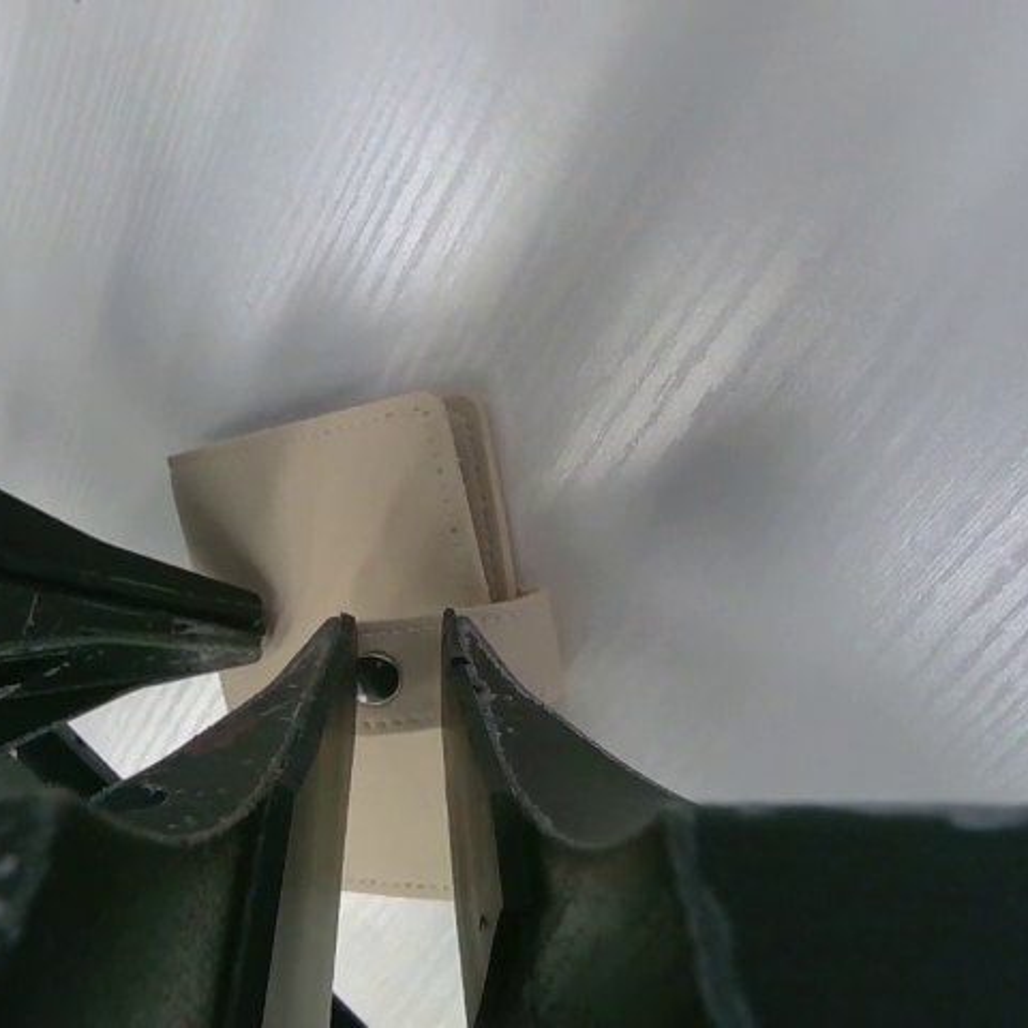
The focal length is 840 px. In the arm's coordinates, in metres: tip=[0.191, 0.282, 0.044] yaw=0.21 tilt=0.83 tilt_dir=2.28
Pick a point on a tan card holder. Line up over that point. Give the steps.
Tan card holder: pixel (365, 512)
Going straight down, the gripper lands at: (444, 610)
Gap right in the image ≈ -0.018 m
Gap up in the image ≈ 0.018 m
Image right, in the arm's axes = (cos(yaw), sin(yaw)) = (cos(0.21), sin(0.21)) = (0.978, 0.208)
Image up, in the arm's axes = (-sin(yaw), cos(yaw)) = (-0.208, 0.978)
Move = gap right × image right + gap up × image up = -0.018 × (0.978, 0.208) + 0.018 × (-0.208, 0.978) = (-0.021, 0.014) m
Goal = tip + move = (0.191, 0.282) + (-0.021, 0.014) = (0.170, 0.296) m
Length of the move = √((-0.021)² + 0.014²) = 0.025 m
Lined up to begin with (within 0.02 m)? 0.025 ≥ 0.02, so no
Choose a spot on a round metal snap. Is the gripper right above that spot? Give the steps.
Round metal snap: pixel (380, 675)
Going straight down, the gripper lands at: (444, 610)
Gap right in the image ≈ -0.012 m
Gap up in the image ≈ -0.014 m
Image right, in the arm's axes = (cos(yaw), sin(yaw)) = (cos(0.21), sin(0.21)) = (0.978, 0.208)
Image up, in the arm's axes = (-sin(yaw), cos(yaw)) = (-0.208, 0.978)
Move = gap right × image right + gap up × image up = -0.012 × (0.978, 0.208) + (-0.014) × (-0.208, 0.978) = (-0.009, -0.016) m
Goal = tip + move = (0.191, 0.282) + (-0.009, -0.016) = (0.182, 0.266) m
Length of the move = √((-0.009)² + (-0.016)²) = 0.018 m
Lined up (within 0.02 m)? 0.018 < 0.02, so yes
